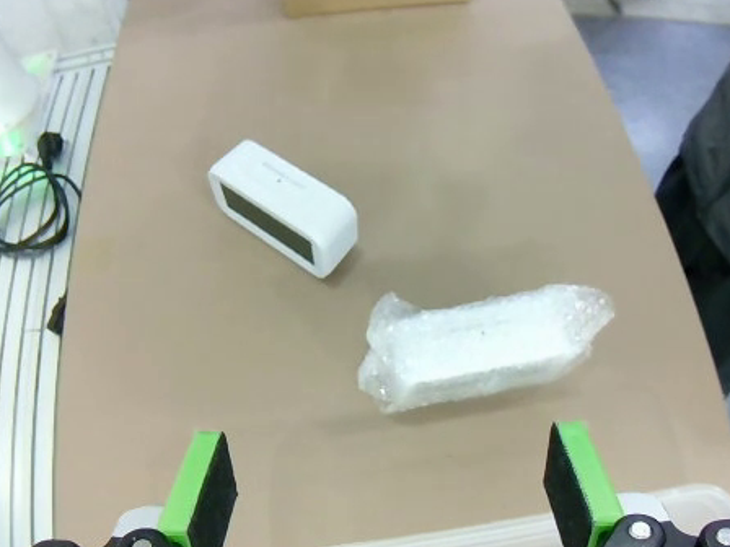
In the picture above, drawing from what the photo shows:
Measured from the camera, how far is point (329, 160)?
0.60 m

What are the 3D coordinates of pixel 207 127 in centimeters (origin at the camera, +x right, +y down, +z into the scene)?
(-17.2, -15.9, 62.4)

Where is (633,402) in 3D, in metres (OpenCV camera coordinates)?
(0.229, 0.111, 0.467)

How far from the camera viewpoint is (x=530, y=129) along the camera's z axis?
2.004ft

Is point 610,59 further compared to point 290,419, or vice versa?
point 610,59

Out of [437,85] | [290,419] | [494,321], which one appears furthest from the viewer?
[437,85]

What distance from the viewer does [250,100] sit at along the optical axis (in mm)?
640

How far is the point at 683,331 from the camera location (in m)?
0.50

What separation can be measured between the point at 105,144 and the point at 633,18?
2.16 meters

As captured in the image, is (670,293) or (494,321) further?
(670,293)

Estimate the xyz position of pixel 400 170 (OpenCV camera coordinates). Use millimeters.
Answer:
(35, -103, 588)

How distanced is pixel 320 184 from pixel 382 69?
0.24 meters

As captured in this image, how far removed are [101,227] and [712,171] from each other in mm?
715

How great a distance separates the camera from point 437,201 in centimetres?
57.0

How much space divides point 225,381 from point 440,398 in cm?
18.1

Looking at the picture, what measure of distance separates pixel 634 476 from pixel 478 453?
13.5 centimetres

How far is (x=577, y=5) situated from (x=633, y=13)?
0.24 metres

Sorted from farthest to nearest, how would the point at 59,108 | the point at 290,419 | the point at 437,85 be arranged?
the point at 59,108, the point at 437,85, the point at 290,419

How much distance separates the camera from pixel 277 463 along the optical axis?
0.46 meters

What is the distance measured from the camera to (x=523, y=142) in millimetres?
602

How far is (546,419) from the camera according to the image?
1.530 ft

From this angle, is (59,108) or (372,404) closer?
(372,404)

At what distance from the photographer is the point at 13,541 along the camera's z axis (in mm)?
539
